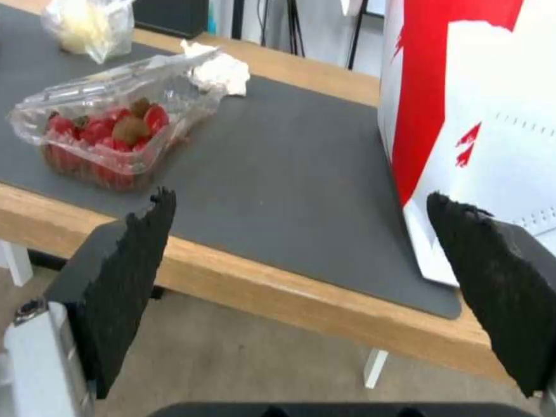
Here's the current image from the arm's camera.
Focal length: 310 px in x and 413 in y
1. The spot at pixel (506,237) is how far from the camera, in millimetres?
Roughly 88 millimetres
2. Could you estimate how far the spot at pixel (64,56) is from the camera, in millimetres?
Roughly 430 millimetres
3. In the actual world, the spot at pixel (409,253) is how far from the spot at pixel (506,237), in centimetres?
Roughly 18.6 centimetres
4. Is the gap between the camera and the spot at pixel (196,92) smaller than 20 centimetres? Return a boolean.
False
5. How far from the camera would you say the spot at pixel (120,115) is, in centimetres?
Roughly 27.6 centimetres
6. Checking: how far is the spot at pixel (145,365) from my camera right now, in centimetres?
Roughly 95.8 centimetres
